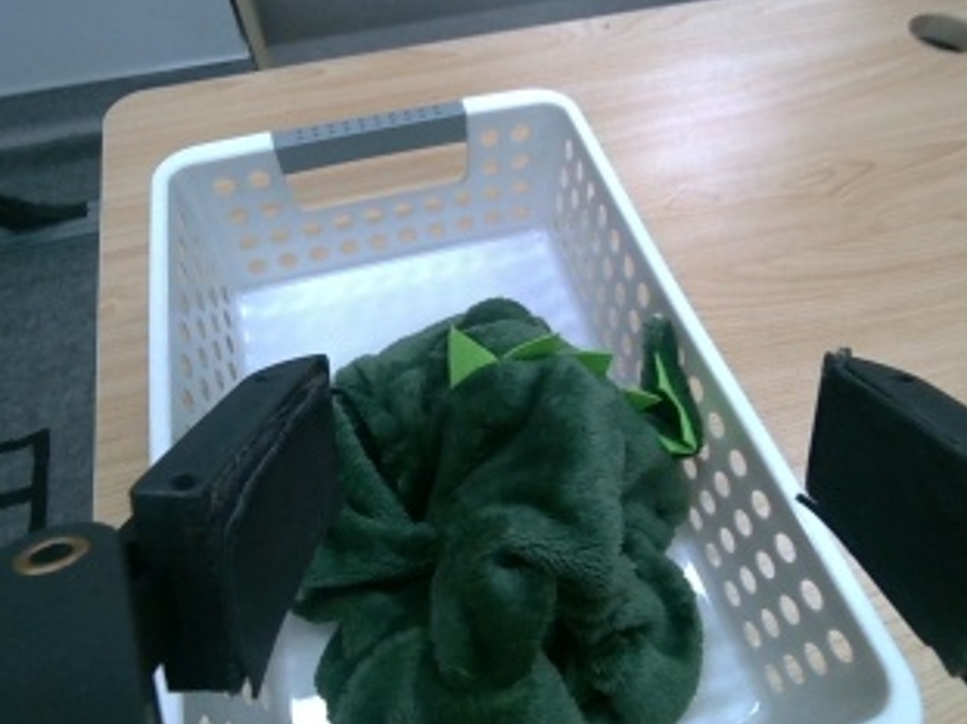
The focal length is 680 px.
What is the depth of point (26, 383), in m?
0.988
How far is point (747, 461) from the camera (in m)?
0.203
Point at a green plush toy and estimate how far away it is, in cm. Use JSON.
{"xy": [502, 588], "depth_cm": 15.3}
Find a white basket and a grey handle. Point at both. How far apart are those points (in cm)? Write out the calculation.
White basket: pixel (287, 281), depth ≈ 32.0 cm
Grey handle: pixel (346, 141), depth ≈ 27.7 cm
Gap across the image ≈ 6.5 cm
Depth gap = 32.0 - 27.7 = 4.3 cm
Distance = √(gap across the image² + depth gap²) = √(6.5² + 4.3²) = 7.8 cm
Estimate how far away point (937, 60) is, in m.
0.441
